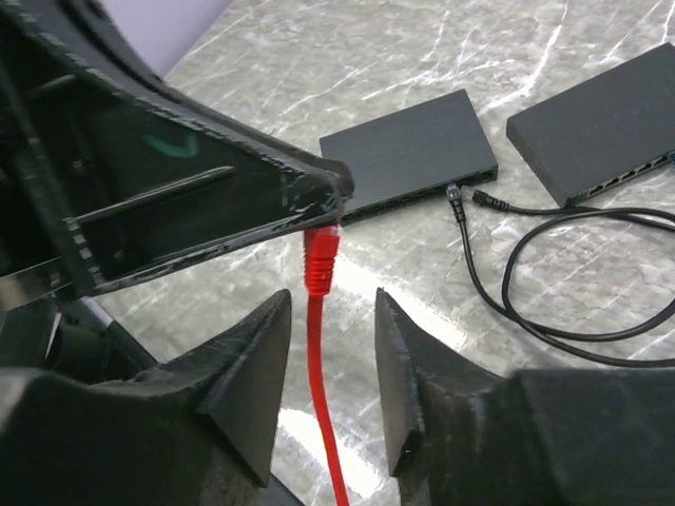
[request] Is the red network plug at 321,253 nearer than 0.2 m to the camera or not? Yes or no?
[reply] Yes.
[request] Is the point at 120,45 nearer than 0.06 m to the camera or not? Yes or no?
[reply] No.
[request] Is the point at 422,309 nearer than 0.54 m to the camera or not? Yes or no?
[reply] Yes.
